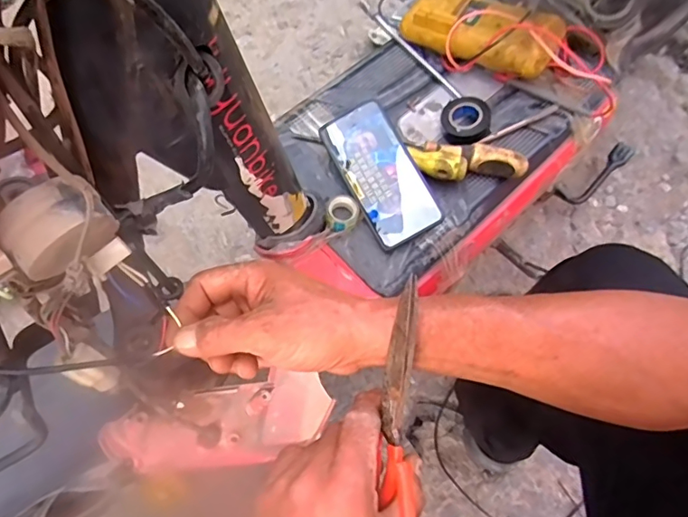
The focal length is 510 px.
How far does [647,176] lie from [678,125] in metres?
0.13

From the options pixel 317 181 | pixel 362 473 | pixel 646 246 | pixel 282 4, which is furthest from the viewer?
pixel 282 4

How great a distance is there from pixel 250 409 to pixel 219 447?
44 millimetres

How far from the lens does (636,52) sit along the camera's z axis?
2.843ft

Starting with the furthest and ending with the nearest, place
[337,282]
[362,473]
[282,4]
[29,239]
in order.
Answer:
[282,4], [337,282], [362,473], [29,239]

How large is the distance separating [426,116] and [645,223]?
63.3cm

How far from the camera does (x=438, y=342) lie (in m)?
0.33

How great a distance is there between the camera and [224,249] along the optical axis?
0.97 meters

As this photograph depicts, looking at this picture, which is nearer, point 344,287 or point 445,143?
point 344,287

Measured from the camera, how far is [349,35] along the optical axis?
3.870 feet

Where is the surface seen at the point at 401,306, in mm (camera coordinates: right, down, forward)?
(35, 29, 314)

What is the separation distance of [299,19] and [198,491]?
1.01 meters

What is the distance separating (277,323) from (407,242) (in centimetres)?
29.3

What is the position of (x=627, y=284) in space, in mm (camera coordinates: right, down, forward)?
(247, 23, 453)

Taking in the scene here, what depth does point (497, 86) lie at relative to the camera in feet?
2.18

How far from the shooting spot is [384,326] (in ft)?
1.05

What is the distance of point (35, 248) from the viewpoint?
8.64 inches

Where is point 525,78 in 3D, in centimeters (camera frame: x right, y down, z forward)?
(21.7, -21.5, 62.4)

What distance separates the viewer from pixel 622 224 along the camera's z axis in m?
1.01

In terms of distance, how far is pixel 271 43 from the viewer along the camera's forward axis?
1164mm

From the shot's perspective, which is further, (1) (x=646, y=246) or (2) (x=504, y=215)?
(1) (x=646, y=246)

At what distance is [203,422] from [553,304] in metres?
0.32

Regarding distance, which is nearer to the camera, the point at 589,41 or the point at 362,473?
the point at 362,473
